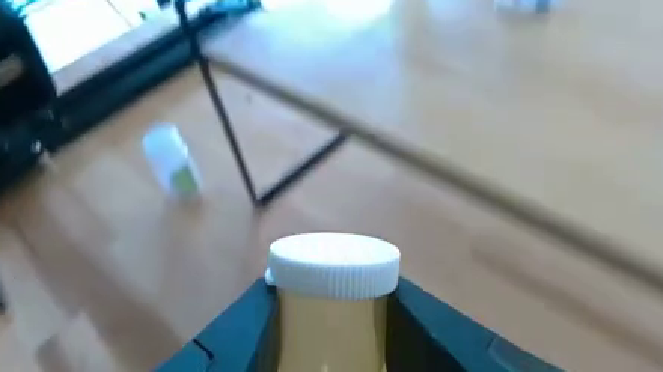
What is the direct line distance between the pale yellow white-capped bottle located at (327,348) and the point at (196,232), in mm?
My estimate is 321 mm.
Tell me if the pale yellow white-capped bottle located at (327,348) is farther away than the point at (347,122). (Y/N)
N.
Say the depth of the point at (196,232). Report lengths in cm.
Somewhere near 39.3 cm.
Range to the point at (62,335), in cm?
33.8 cm from the camera.
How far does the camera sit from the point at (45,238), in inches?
Around 16.2 in.
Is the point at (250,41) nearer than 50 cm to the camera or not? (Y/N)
Y.
